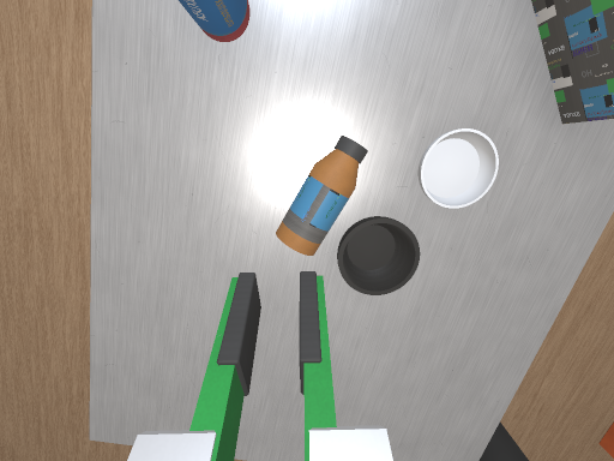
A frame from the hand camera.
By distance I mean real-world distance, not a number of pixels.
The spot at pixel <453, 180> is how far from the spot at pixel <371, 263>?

Around 0.127 m

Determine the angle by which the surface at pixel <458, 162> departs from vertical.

Around 90°

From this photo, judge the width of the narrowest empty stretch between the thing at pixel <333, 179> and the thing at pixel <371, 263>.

Around 0.015 m

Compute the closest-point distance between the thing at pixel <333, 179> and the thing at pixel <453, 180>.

Around 0.058 m

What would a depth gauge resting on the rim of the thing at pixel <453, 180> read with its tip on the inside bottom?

Around 0.017 m

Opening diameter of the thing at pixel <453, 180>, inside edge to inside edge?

Around 0.073 m

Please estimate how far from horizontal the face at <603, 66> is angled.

Around 90°

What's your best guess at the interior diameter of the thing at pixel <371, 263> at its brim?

Around 0.075 m

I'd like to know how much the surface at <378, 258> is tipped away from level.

Around 0°

